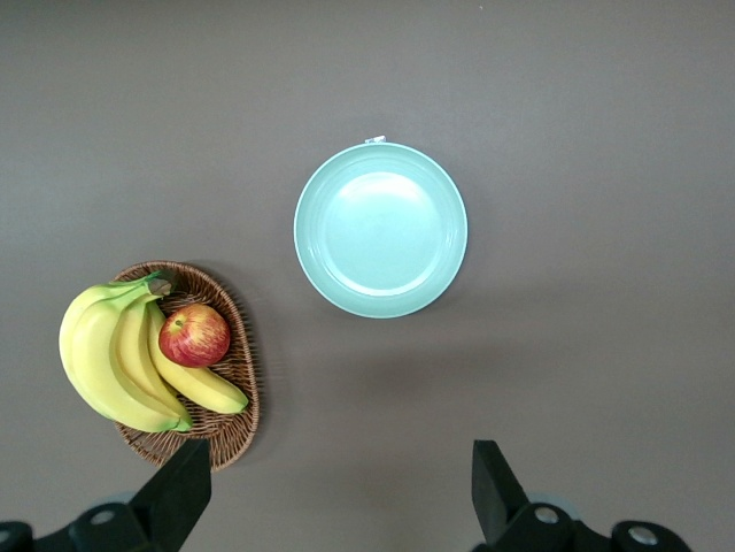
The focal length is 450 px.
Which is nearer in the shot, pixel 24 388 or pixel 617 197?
pixel 617 197

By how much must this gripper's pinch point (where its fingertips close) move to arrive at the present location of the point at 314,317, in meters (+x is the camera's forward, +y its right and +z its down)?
(0.390, -0.060, -0.016)

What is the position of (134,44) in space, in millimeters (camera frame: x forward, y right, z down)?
(529, -283, -284)

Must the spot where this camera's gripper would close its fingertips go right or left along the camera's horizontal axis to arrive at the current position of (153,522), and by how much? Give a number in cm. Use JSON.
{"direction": "left", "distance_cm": 4.5}

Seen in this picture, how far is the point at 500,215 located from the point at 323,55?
27.2 cm

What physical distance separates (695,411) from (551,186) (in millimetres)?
314

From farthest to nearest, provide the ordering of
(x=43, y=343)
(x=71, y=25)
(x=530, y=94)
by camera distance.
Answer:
(x=43, y=343) > (x=71, y=25) > (x=530, y=94)

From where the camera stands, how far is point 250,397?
55.8cm

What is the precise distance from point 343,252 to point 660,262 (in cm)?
36.0

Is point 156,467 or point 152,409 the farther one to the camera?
point 156,467

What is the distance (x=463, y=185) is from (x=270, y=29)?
0.285 meters

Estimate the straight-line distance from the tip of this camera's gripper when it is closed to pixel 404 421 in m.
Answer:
0.416

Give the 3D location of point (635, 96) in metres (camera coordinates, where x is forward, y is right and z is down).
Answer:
(0.475, 0.285, -0.199)

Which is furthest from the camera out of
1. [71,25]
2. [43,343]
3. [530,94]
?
[43,343]

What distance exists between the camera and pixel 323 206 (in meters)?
0.520

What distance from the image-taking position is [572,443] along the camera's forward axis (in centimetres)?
54.0

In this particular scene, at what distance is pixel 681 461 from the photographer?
528 mm

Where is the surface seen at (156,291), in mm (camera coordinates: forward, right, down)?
(492, -238, 12)

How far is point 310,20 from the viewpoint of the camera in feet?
1.645

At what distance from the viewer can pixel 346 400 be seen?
22.28 inches

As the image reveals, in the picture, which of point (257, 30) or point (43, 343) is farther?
point (43, 343)

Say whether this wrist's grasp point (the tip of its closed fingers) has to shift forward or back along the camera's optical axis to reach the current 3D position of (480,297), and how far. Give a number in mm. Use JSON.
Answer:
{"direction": "forward", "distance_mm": 362}

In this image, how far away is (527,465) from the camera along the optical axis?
1.807ft

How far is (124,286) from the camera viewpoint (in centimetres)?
48.7

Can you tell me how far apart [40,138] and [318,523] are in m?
0.618

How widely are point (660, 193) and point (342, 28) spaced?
1.310 feet

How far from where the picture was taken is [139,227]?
56.3 centimetres
